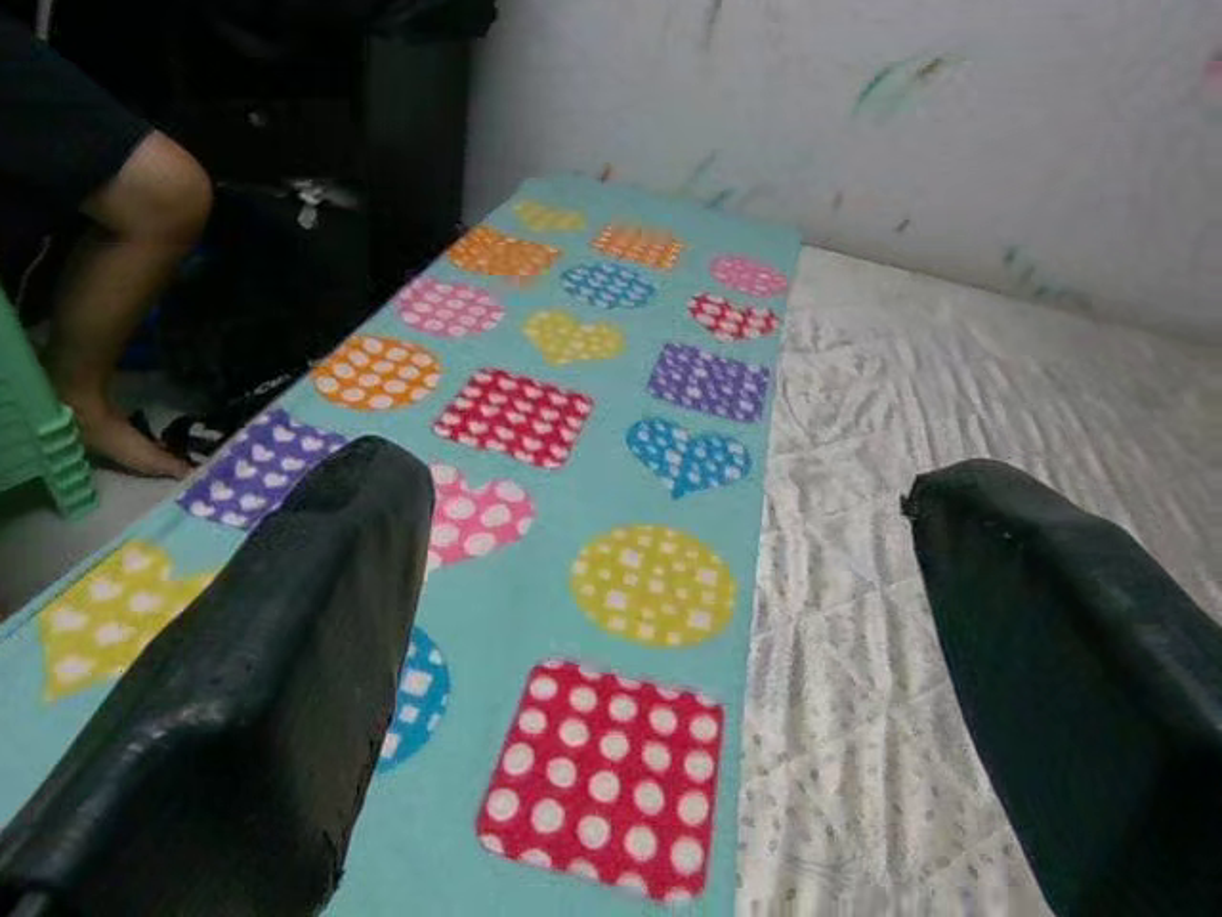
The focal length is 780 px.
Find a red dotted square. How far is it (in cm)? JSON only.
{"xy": [600, 793], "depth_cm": 46.8}
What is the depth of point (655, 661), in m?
0.56
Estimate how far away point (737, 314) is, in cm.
105.4
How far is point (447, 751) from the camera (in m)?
0.47
